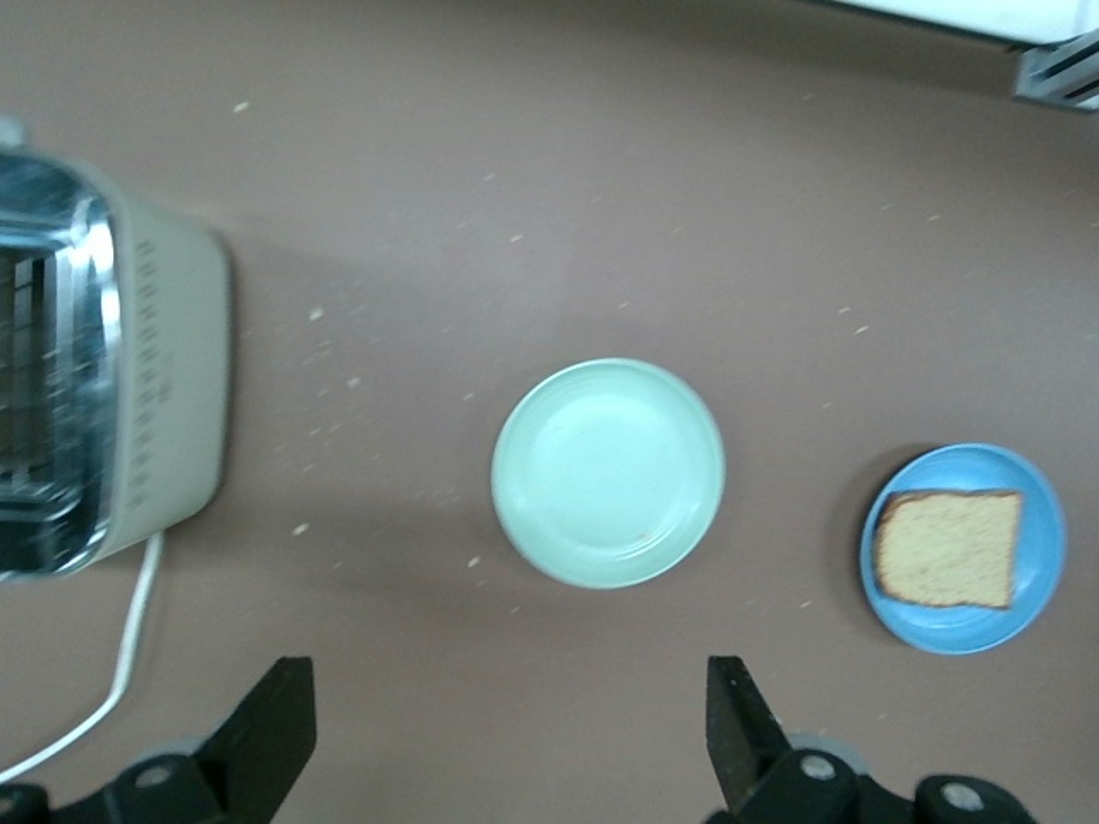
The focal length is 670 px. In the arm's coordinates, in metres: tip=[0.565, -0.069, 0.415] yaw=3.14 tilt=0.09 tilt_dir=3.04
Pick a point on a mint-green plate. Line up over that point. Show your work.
Mint-green plate: at (608, 462)
Going straight down, the gripper lands at: (501, 447)
Gap right in the image ≈ 0.093 m
Gap up in the image ≈ -0.018 m
Image right, in the arm's axes = (cos(yaw), sin(yaw)) = (cos(3.14), sin(3.14)) = (-1.000, 0.002)
Image up, in the arm's axes = (-sin(yaw), cos(yaw)) = (-0.002, -1.000)
Move = gap right × image right + gap up × image up = 0.093 × (-1.000, 0.002) + (-0.018) × (-0.002, -1.000) = (-0.093, 0.018) m
Target = tip + move = (0.565, -0.069) + (-0.093, 0.018) = (0.472, -0.051) m
Length of the move = √((-0.093)² + 0.018²) = 0.095 m
Lined up to begin with (within 0.02 m)? 0.095 ≥ 0.02, so no
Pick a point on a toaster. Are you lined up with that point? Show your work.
Toaster: at (112, 284)
Going straight down, the gripper lands at: (501, 447)
Gap right in the image ≈ -0.220 m
Gap up in the image ≈ 0.124 m
Image right, in the arm's axes = (cos(yaw), sin(yaw)) = (cos(3.14), sin(3.14)) = (-1.000, 0.002)
Image up, in the arm's axes = (-sin(yaw), cos(yaw)) = (-0.002, -1.000)
Move = gap right × image right + gap up × image up = -0.220 × (-1.000, 0.002) + 0.124 × (-0.002, -1.000) = (0.220, -0.124) m
Target = tip + move = (0.565, -0.069) + (0.220, -0.124) = (0.785, -0.193) m
Length of the move = √(0.220² + (-0.124)²) = 0.253 m
Lined up (within 0.02 m)? 0.253 ≥ 0.02, so no
